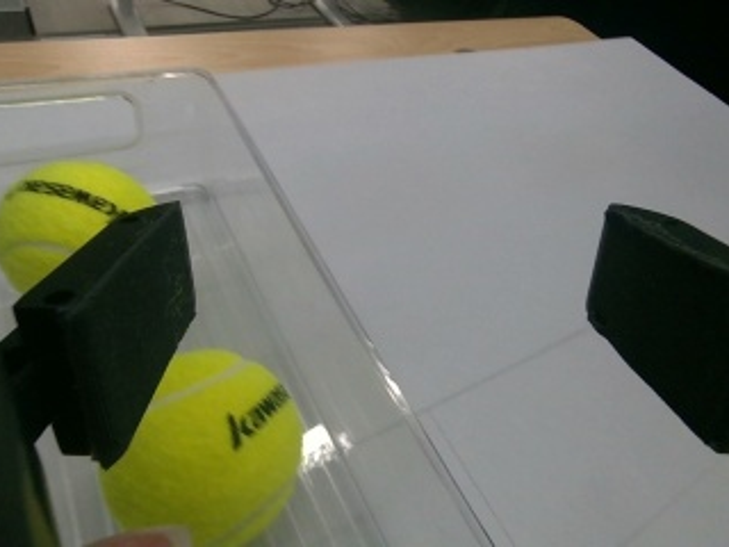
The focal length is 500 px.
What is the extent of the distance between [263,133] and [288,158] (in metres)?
0.031

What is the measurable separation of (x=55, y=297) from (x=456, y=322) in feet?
0.757

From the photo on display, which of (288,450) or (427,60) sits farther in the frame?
(427,60)

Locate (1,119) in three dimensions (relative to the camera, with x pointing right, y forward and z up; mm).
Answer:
(-194, 260, 82)

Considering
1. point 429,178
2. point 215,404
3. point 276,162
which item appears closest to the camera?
point 215,404

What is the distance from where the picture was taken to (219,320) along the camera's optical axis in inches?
9.65

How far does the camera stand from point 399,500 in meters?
0.186

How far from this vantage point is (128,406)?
2.96 inches

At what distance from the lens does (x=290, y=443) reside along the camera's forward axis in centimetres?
15.8

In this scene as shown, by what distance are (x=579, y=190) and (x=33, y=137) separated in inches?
14.63

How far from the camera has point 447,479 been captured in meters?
0.142

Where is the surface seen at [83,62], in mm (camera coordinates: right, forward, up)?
(-226, 391, 169)

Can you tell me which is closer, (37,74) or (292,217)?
(292,217)

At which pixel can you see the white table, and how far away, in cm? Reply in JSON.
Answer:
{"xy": [513, 206], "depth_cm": 35.6}

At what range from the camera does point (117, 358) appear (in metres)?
0.073

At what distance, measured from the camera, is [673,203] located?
0.411m

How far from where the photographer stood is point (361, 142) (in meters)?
0.365

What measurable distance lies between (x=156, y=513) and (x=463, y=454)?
5.53 inches
